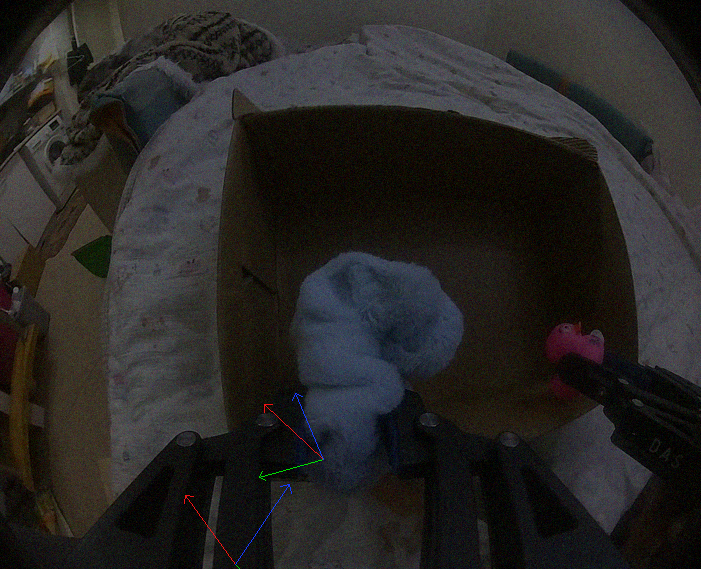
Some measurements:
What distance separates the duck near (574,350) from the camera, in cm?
11.8 centimeters.

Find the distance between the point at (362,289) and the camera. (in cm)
9.8 centimeters.

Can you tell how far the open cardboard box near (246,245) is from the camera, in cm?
13.6 centimeters.

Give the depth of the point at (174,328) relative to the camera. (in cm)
20.6 centimeters.

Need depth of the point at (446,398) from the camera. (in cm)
19.0 centimeters.

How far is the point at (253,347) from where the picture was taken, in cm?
13.6 centimeters.

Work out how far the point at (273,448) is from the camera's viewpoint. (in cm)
6.9 centimeters.

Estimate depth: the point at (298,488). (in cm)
15.0 centimeters.

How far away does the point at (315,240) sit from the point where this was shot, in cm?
21.4 centimeters.

